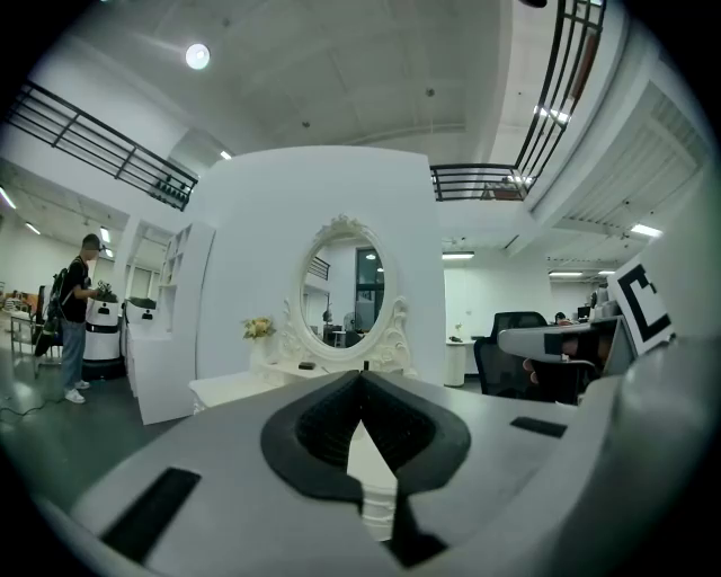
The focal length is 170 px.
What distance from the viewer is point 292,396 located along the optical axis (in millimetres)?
73

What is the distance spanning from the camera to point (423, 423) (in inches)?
2.20

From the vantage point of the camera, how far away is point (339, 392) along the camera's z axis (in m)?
0.082

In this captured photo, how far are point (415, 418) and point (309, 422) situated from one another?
0.145 ft

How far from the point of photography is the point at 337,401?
3.12 inches

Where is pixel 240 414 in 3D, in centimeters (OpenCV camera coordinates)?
(-4.9, 5.1, 5.1)

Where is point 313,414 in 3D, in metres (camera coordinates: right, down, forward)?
(-0.020, 0.053, 0.062)

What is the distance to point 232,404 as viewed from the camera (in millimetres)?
57

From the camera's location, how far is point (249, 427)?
0.045m

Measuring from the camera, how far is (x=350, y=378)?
9.7 cm

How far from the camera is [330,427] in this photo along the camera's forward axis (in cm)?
7.2

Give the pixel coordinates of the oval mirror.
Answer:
(350, 289)
